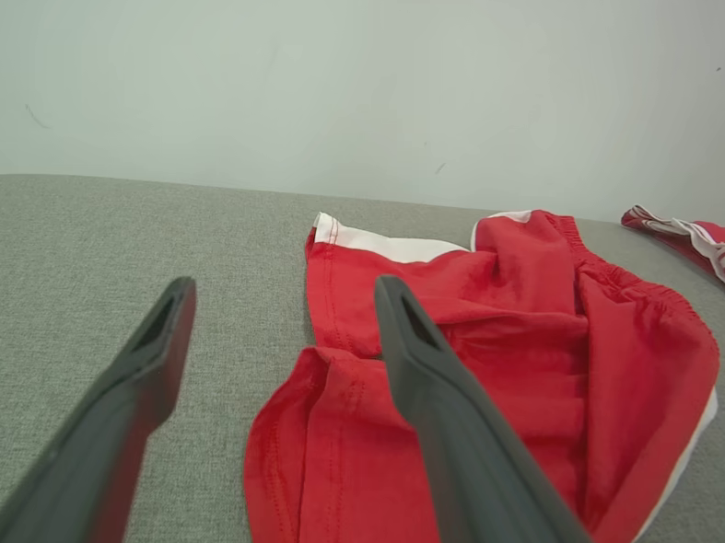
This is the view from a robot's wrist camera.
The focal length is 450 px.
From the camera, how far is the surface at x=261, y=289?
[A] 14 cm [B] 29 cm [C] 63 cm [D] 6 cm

[B] 29 cm

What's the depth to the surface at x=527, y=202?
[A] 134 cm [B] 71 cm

[B] 71 cm

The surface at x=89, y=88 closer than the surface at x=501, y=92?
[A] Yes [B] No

[A] Yes

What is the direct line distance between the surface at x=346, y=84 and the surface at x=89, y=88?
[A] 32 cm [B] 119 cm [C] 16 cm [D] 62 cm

[A] 32 cm

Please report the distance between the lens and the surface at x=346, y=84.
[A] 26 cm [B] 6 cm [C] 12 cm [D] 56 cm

[D] 56 cm

